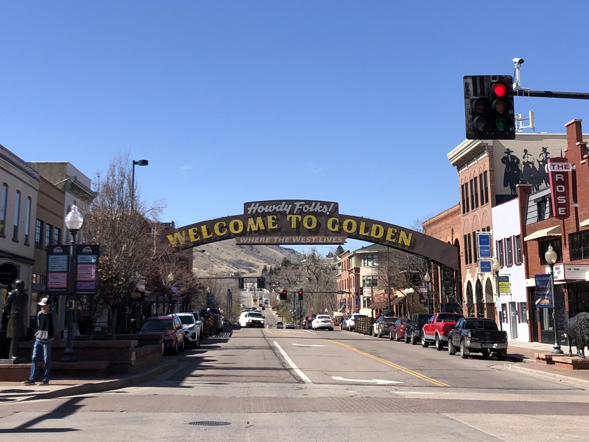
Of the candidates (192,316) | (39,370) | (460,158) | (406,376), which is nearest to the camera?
(39,370)

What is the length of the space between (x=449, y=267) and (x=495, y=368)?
2452 centimetres

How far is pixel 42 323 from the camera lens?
45.7ft

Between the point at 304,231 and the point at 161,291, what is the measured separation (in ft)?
35.9

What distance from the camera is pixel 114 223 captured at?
26.9 meters

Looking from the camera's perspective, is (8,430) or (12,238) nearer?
(8,430)

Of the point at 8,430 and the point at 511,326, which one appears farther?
the point at 511,326

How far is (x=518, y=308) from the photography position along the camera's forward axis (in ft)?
122

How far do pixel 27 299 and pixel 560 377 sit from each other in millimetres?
14889

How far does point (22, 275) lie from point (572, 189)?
27.3 m

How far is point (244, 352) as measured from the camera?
2784 centimetres

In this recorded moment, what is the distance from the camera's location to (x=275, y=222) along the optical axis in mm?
42094

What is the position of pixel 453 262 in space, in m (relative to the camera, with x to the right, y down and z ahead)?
(11.22, 2.89, 44.00)

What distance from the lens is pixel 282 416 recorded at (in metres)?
10.9

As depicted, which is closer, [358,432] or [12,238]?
[358,432]

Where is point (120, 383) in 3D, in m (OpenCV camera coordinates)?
(-4.12, 3.84, 14.81)

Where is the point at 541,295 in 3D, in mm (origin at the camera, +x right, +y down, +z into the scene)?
(12383, 3756, 31344)

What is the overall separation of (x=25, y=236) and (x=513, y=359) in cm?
2345

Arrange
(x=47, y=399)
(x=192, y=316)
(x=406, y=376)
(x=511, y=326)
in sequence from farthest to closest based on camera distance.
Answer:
(x=511, y=326), (x=192, y=316), (x=406, y=376), (x=47, y=399)

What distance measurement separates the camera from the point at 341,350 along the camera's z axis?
29750 mm

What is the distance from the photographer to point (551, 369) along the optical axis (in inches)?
806

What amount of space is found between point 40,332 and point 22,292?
5.13 ft

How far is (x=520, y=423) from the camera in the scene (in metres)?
10.4
